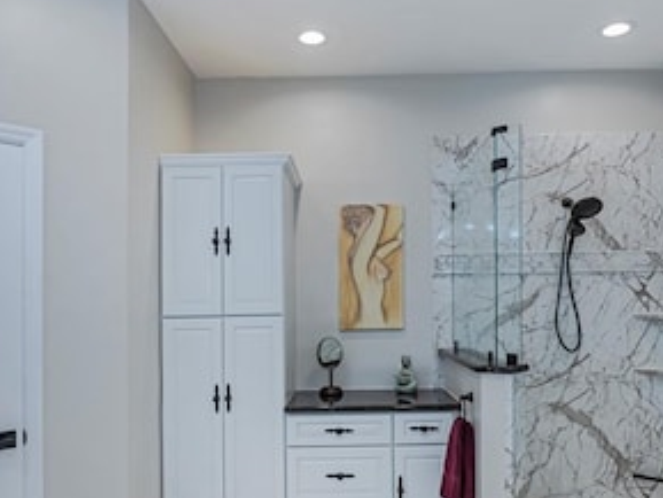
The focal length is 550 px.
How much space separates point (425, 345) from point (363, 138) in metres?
1.37

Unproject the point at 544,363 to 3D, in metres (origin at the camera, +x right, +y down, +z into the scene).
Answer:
(1.33, 0.73, 3.32)

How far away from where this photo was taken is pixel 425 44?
10.5 ft

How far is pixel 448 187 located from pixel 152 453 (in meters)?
2.32

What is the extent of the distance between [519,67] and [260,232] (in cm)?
194

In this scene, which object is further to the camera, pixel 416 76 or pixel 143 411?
pixel 416 76

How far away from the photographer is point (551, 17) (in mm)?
2945

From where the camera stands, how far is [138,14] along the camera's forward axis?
2760 mm

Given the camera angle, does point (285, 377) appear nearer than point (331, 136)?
Yes

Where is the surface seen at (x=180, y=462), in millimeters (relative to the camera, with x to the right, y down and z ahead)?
(-779, 1120, 2781)

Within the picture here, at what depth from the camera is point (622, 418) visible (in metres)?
3.21

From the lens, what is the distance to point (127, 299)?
2.49 meters

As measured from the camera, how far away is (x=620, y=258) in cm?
332

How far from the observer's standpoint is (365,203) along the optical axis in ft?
11.6

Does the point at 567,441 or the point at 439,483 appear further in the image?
the point at 567,441

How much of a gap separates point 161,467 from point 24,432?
810 millimetres

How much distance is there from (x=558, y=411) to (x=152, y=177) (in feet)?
8.86

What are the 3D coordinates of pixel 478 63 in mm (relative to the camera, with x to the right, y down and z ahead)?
(898, -1097, 3449)

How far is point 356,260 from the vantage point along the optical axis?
349 centimetres

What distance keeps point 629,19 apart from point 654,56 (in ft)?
1.78

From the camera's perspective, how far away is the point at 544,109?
3541 mm
